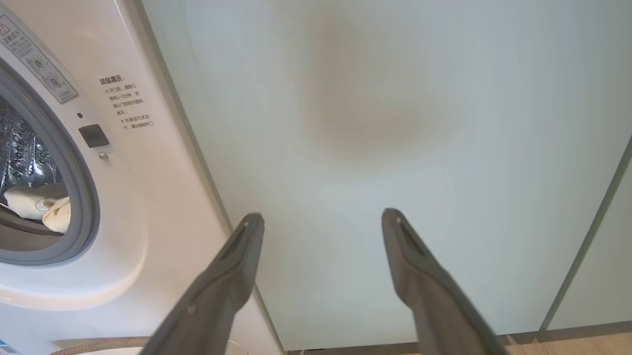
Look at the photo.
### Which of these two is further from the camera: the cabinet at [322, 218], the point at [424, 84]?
cabinet at [322, 218]

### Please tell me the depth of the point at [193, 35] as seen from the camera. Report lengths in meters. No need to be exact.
0.22

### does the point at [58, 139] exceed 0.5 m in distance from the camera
no

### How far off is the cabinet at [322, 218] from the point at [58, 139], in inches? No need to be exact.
11

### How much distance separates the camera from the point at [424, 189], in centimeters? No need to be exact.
30

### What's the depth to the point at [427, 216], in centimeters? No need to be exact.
31

